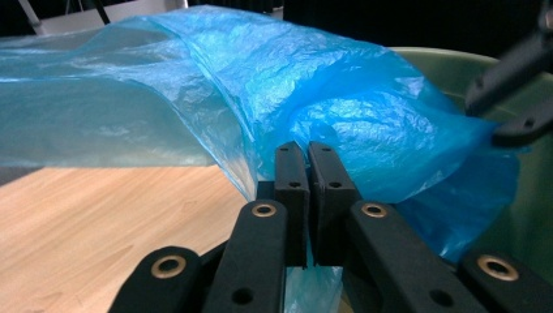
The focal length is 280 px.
Input: what depth is pixel (x=524, y=63) at
I need it in m. No need to be exact.
Output: 0.13
Input: what depth is pixel (x=273, y=226) at
I need it in m. No need to be exact.
Output: 0.07
Input: what depth is pixel (x=37, y=22) at
I need it in m. No need to be exact.
Output: 1.34
Input: what depth is pixel (x=368, y=153) at
I need it in m. No need to be exact.
Output: 0.11
Input: what depth is pixel (x=453, y=283) at
I need it in m. No need to be exact.
Output: 0.05
Input: what depth is pixel (x=202, y=273) at
I need it in m. No need to be exact.
Output: 0.06
Input: What's the distance to pixel (x=475, y=142) from the camera position? I need it in m. No need to be exact.
Output: 0.12
